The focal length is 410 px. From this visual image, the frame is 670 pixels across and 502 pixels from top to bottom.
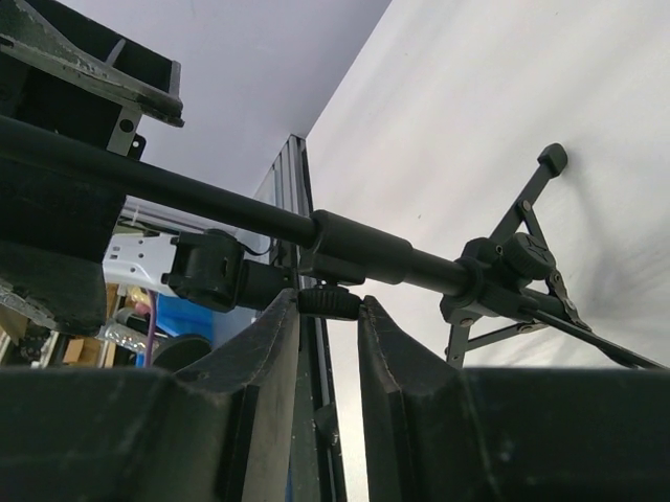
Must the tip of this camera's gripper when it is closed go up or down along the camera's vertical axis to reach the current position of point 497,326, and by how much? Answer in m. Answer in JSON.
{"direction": "down", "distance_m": 0.030}

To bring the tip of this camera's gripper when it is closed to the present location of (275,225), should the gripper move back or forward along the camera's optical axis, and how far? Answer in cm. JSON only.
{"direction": "back", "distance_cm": 2.1}

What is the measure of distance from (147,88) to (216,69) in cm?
57.7

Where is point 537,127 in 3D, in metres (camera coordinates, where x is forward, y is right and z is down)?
(0.269, 0.133, -0.082)

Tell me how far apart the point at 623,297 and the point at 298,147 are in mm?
593

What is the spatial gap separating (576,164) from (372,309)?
185 mm

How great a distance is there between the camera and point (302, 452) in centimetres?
41.3

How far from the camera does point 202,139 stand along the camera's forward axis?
2.383 ft

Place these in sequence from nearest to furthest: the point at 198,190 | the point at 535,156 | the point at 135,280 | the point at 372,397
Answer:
the point at 372,397, the point at 198,190, the point at 535,156, the point at 135,280

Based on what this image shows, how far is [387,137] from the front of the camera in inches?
17.13

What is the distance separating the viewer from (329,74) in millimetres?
656

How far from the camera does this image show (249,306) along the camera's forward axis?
1.705 feet

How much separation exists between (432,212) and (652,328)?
18.1 cm

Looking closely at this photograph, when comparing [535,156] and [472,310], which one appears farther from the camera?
[535,156]

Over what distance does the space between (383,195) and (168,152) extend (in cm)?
49.4

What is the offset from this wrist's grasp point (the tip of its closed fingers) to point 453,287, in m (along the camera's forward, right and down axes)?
(0.008, 0.048, -0.004)

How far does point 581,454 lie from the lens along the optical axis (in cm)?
3.0

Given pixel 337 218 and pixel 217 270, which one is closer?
pixel 337 218

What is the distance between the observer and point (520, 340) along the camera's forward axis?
0.783ft

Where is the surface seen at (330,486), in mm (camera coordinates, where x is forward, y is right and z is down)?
(374, -6, 217)

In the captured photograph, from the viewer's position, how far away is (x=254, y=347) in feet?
0.298

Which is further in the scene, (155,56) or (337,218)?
(155,56)

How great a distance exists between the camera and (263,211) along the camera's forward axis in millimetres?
127

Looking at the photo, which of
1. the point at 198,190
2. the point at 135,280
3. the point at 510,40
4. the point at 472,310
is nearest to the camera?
the point at 198,190

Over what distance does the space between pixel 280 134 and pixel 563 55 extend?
0.538 m

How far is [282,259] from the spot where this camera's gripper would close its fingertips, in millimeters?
436

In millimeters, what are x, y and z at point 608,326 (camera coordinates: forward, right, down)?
(199, 133, 37)
